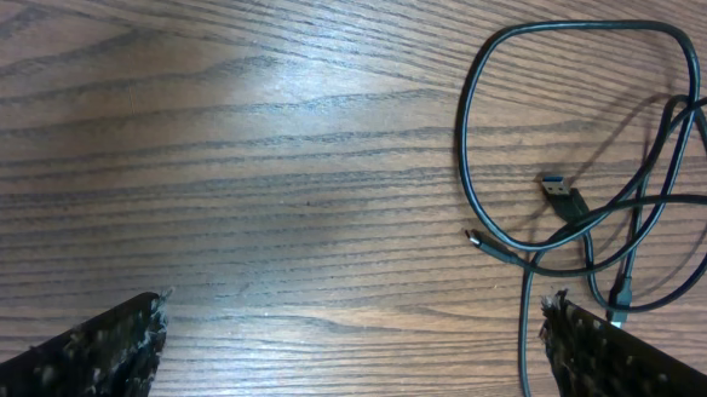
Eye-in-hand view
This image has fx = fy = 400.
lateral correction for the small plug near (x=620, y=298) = right
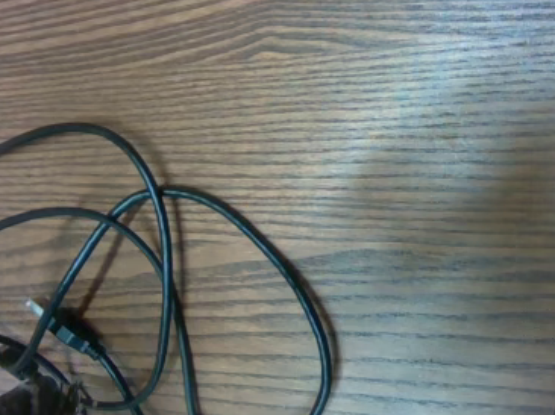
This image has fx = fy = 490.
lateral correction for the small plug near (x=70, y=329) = left
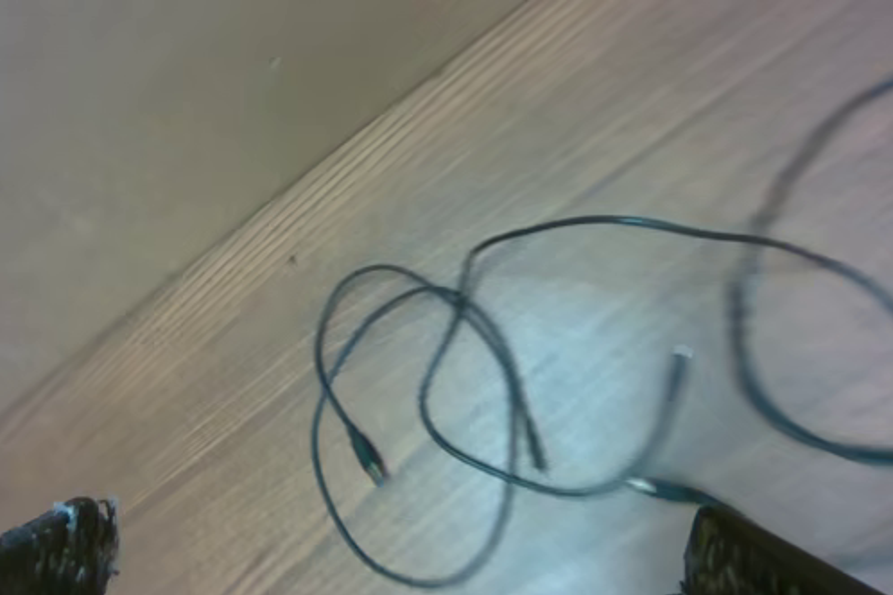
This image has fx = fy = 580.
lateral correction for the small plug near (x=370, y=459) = left
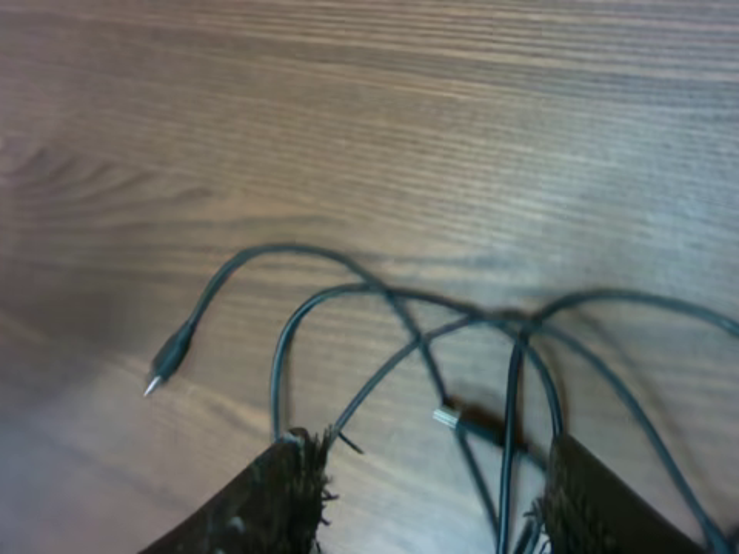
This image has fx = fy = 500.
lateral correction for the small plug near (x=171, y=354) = left
